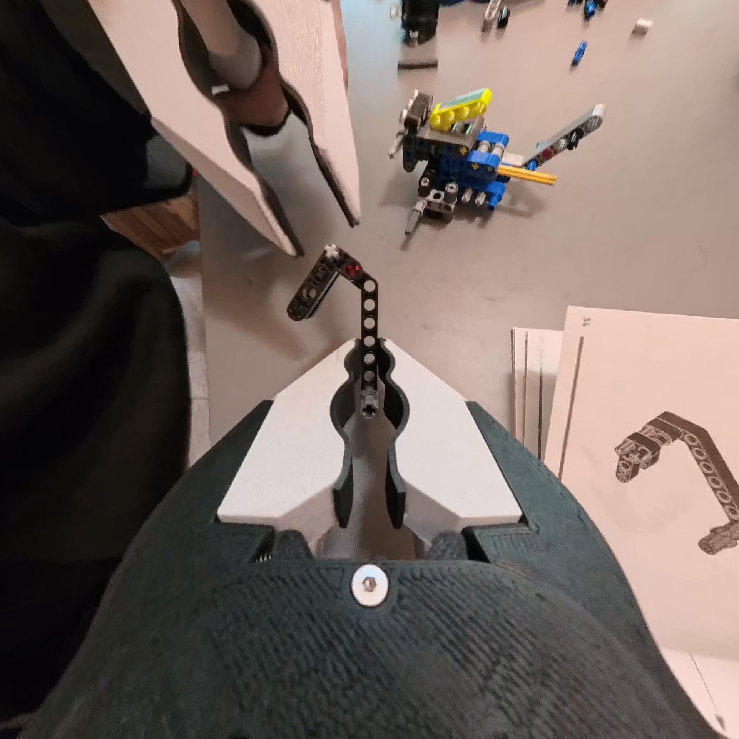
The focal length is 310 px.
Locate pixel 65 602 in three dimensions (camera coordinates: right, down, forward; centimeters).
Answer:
(-16.5, 12.7, 16.8)

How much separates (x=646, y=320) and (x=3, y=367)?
0.999 ft

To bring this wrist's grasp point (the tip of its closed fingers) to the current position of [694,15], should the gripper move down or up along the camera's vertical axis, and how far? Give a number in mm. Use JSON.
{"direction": "up", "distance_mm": 241}

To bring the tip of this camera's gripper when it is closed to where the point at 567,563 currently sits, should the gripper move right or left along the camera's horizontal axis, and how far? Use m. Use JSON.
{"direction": "right", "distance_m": 0.036}

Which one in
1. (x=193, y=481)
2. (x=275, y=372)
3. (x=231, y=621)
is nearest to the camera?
(x=231, y=621)

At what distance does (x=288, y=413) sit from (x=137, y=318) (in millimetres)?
211

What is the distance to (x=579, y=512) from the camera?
6.4cm

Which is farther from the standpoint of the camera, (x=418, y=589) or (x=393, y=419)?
(x=393, y=419)

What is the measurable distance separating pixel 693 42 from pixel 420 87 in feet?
0.617

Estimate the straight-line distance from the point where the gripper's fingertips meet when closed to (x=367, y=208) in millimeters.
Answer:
112

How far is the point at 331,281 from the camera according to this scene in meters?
0.125

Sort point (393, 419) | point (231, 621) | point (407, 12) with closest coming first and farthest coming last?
point (231, 621) → point (393, 419) → point (407, 12)

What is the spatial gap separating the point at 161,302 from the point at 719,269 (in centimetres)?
36.5

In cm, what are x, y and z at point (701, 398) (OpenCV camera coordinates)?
(12.1, 1.1, 11.3)

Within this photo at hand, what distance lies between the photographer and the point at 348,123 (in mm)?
112

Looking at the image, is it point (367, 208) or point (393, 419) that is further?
point (367, 208)

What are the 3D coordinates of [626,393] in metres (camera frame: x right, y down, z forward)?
(0.100, 0.009, 0.120)

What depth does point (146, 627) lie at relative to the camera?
4.8 cm

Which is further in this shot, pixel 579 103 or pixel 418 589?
pixel 579 103

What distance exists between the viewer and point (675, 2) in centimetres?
23.0

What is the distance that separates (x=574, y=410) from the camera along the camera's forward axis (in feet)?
0.408

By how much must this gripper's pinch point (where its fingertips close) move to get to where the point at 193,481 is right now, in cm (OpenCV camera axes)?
(-4.0, 4.0, -8.3)

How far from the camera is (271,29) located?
102 millimetres

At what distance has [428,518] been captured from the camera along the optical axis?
0.068m

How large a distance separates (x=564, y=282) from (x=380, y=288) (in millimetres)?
106

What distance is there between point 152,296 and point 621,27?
40.8 cm

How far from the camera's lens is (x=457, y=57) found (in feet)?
0.797
